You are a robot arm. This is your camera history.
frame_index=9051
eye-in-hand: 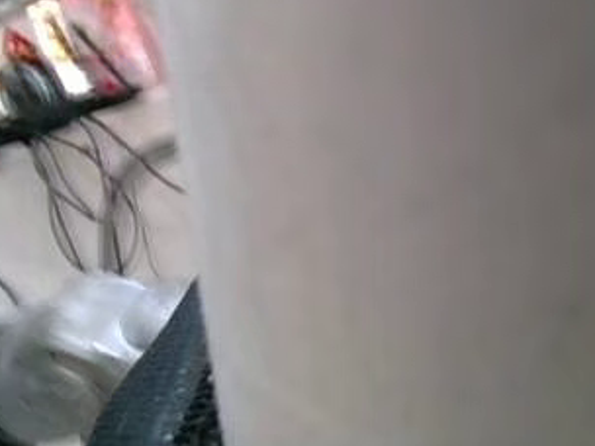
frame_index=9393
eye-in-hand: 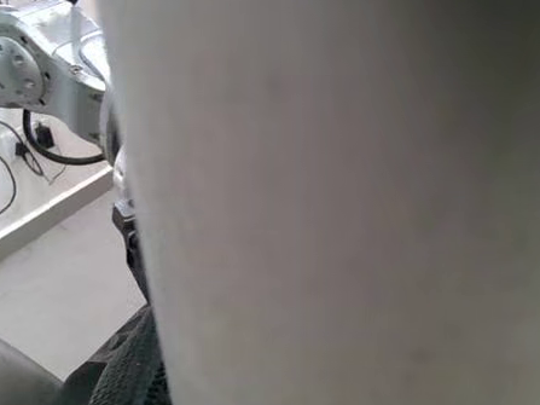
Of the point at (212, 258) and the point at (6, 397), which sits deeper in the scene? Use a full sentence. Looking at the point at (212, 258) and the point at (6, 397), the one further back is the point at (6, 397).
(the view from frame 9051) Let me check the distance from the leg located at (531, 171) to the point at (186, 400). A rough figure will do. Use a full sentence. In the real scene, the leg located at (531, 171) and the point at (186, 400) are separated by 0.04 m, point to point.
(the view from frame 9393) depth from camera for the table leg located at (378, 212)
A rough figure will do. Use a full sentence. The z-distance from the camera to the table leg located at (378, 212) is 0.05 m.
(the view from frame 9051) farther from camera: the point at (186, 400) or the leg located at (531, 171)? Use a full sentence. Of the point at (186, 400) and the leg located at (531, 171), the more remote from the camera is the point at (186, 400).
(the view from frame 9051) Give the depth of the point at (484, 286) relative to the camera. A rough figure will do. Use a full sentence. The point at (484, 286) sits 0.05 m from the camera.
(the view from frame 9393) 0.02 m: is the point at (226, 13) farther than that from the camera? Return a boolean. true
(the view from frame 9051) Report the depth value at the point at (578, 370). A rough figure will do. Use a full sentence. Looking through the camera, the point at (578, 370) is about 0.06 m away.
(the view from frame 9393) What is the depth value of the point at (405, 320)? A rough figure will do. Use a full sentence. The point at (405, 320) is at a depth of 0.05 m.
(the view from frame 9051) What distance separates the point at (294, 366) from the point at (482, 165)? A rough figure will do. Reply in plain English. Straight-line distance, the point at (294, 366) to the point at (482, 165): 0.02 m.
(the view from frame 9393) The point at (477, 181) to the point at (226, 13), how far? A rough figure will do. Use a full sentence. A string stretched from the point at (477, 181) to the point at (226, 13) would measure 0.03 m.
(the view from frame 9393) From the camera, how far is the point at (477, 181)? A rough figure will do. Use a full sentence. The range from the camera to the point at (477, 181) is 0.05 m.
